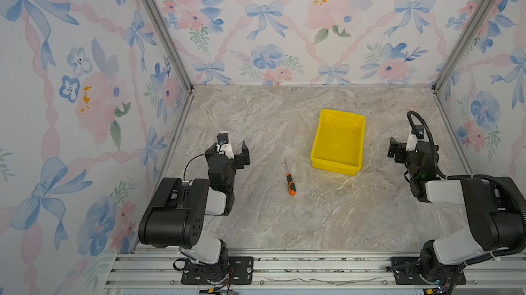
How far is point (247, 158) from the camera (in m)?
0.88
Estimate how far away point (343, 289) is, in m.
0.74
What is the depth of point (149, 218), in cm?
46.0
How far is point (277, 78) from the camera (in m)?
1.23
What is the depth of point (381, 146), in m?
1.02
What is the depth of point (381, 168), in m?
0.97
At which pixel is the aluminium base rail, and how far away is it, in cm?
(283, 278), 74.8 cm
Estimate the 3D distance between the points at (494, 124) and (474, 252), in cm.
55.2
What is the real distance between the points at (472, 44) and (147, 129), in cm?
127.6
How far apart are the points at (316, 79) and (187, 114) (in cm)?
60.5
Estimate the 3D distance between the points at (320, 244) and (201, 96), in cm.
80.0
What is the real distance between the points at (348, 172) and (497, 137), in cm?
52.3
